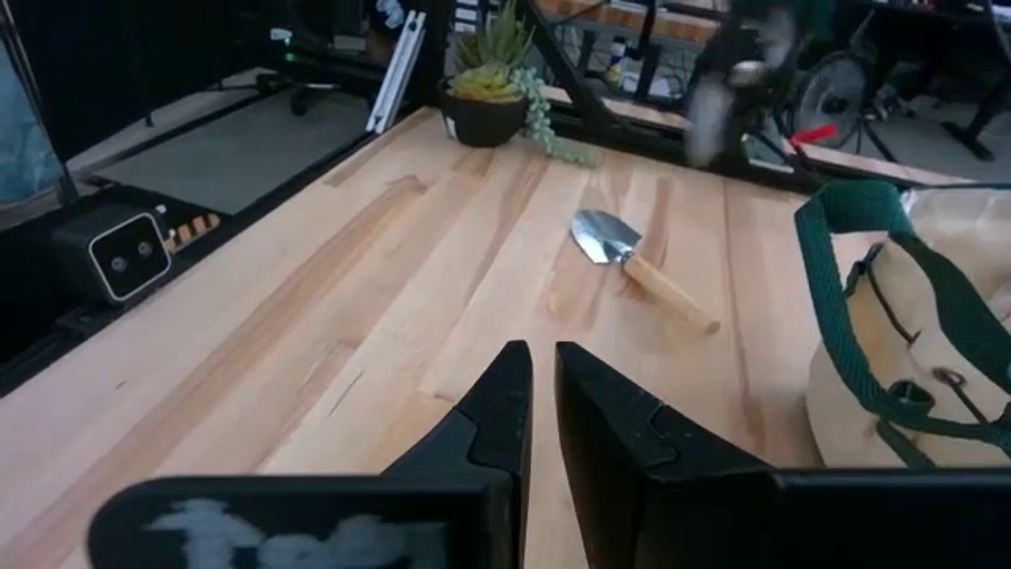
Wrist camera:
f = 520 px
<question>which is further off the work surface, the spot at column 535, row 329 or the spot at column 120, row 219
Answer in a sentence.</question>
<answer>It's the spot at column 120, row 219.</answer>
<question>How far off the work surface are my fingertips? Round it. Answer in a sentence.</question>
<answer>The tips are 15 cm up.</answer>
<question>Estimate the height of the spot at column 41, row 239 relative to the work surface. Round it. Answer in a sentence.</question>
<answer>It's 4 cm up.</answer>
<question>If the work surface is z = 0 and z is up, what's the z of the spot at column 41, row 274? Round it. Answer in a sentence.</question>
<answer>It's 2 cm up.</answer>
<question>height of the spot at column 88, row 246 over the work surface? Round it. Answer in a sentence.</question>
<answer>Its height is 5 cm.</answer>
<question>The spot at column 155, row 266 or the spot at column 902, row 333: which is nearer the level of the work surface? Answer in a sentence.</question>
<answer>It's the spot at column 155, row 266.</answer>
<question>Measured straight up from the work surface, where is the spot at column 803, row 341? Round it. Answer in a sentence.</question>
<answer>Its height is 0 cm.</answer>
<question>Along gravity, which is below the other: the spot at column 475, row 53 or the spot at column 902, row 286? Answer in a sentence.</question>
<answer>The spot at column 475, row 53 is lower.</answer>
